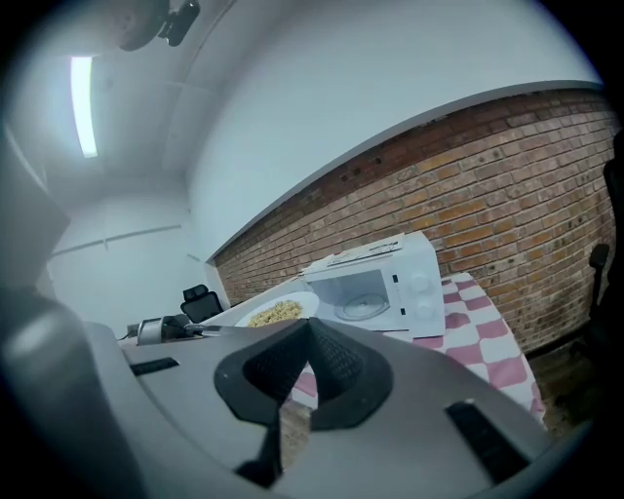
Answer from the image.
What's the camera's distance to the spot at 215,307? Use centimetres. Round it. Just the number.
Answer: 172
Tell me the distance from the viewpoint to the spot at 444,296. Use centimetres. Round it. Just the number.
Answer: 43
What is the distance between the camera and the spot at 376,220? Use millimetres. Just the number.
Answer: 685
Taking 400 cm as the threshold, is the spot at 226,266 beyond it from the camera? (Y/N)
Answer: N.
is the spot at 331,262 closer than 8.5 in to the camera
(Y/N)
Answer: N.
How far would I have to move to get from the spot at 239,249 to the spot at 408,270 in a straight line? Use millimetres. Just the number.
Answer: 1601
